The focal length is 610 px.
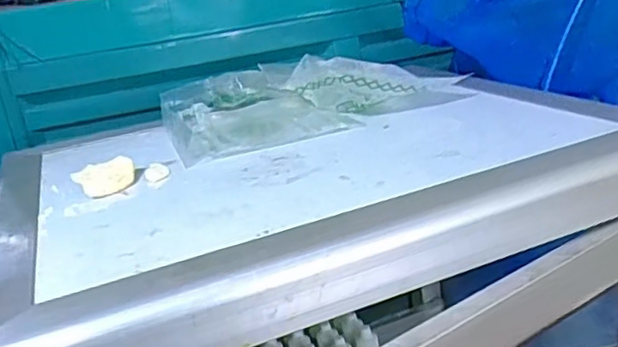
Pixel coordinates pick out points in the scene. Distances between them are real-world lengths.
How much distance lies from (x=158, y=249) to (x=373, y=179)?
4.29 inches

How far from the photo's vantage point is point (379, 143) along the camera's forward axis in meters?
0.36

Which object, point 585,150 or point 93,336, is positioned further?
point 585,150

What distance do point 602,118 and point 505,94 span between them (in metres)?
0.10

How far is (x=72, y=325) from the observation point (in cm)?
21.6

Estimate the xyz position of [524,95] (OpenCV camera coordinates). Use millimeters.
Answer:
(148, -53, 422)

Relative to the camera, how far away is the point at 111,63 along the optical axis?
0.54 m

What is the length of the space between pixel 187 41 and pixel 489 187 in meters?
0.35

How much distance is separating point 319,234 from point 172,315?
6.8cm

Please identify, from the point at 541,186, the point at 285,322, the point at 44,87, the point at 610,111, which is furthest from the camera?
the point at 44,87

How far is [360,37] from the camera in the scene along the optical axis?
1.963 ft

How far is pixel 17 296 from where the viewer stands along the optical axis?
23.8 cm

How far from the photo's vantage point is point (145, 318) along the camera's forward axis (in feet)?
0.72

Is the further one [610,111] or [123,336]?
[610,111]

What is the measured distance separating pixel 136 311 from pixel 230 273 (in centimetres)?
3.7

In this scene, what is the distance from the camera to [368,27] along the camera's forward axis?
23.47 inches

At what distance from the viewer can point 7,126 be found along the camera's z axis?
51.2 centimetres

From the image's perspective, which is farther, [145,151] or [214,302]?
[145,151]

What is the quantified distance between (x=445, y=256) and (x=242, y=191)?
0.11 m

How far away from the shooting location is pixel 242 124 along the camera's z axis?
1.409ft

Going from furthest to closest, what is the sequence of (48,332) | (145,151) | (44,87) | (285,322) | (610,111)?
(44,87) > (145,151) > (610,111) > (285,322) > (48,332)

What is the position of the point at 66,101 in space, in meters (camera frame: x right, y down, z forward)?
(-0.211, -0.062, 0.534)

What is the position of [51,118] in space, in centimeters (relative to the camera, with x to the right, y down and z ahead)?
(-22.3, -4.8, 53.2)
